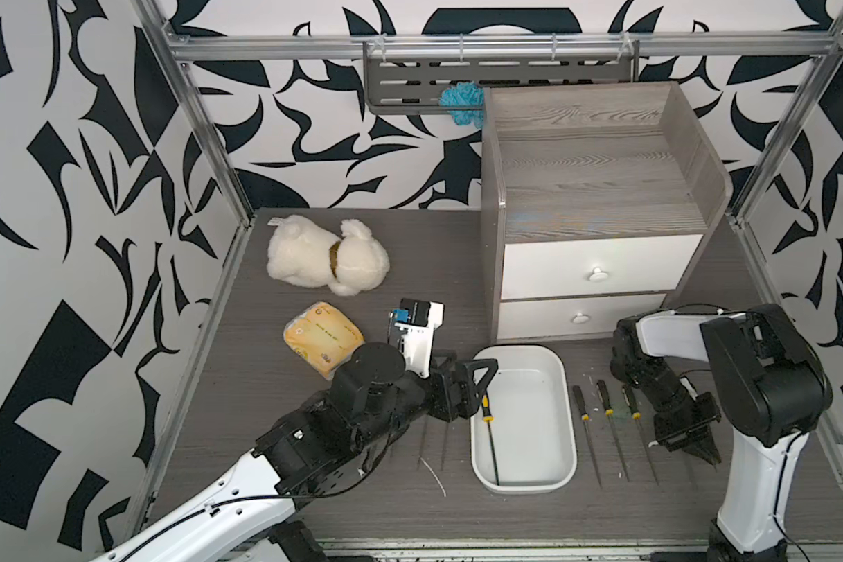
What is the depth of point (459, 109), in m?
0.93
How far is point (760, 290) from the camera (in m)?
1.12
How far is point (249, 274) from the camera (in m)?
1.11
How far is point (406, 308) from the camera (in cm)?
62.4
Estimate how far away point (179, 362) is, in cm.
101.9
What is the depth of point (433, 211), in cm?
124.0
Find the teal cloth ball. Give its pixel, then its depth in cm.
(465, 102), 92.1 cm
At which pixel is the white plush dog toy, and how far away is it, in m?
(301, 253), 0.999 m
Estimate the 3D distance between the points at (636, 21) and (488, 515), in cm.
87.3
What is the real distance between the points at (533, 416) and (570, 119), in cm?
51.8
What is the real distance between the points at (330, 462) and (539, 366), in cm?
49.5
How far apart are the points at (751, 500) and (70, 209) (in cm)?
95.9
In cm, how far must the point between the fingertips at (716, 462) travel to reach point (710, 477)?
4.0
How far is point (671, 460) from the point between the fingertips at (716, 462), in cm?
7.0
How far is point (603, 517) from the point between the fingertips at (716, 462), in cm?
20.1
